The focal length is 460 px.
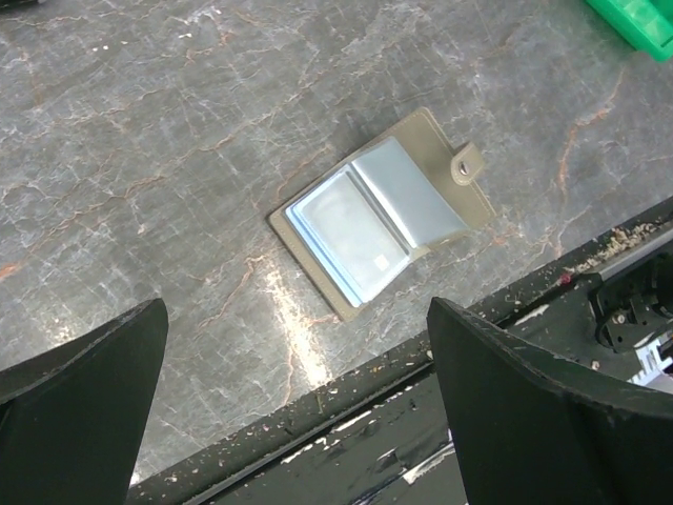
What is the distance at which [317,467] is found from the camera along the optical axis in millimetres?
344

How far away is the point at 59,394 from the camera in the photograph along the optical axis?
0.08 meters

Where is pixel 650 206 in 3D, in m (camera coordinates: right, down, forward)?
(0.343, -0.050, 0.522)

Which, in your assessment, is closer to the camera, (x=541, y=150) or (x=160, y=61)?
(x=160, y=61)

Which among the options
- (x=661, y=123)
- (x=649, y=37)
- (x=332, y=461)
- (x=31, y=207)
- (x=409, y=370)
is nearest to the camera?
(x=31, y=207)

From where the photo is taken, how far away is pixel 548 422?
3.19 inches

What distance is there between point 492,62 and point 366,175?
193 millimetres

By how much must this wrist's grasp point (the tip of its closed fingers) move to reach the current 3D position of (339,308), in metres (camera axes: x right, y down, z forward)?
(0.015, 0.025, 0.210)

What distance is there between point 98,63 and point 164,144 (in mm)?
71

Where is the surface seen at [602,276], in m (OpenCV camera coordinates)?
(0.269, 0.024, 0.482)

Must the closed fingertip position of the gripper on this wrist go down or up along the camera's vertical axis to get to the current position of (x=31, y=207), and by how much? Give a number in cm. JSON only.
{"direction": "up", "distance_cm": 4.8}

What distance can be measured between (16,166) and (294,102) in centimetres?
20.4

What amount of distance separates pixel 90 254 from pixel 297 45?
0.745 ft

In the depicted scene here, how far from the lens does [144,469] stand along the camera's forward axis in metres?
0.30

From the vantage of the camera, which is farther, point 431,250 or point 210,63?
point 431,250

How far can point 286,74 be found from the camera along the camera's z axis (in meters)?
0.36

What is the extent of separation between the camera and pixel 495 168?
439 millimetres

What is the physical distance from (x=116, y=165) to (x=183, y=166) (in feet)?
0.15

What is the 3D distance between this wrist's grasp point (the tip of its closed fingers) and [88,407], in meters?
0.07

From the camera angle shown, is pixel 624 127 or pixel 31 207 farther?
pixel 624 127

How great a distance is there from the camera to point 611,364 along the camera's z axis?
1.547ft

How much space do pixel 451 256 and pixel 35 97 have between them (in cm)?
34.3

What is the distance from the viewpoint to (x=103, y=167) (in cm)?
30.2

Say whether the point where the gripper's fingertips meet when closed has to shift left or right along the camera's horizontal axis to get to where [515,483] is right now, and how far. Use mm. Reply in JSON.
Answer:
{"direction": "right", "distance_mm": 49}

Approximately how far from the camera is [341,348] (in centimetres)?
36.1

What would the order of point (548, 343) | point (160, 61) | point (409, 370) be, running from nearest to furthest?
1. point (160, 61)
2. point (409, 370)
3. point (548, 343)

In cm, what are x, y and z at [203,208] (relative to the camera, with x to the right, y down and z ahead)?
(-9.8, -3.2, 32.7)
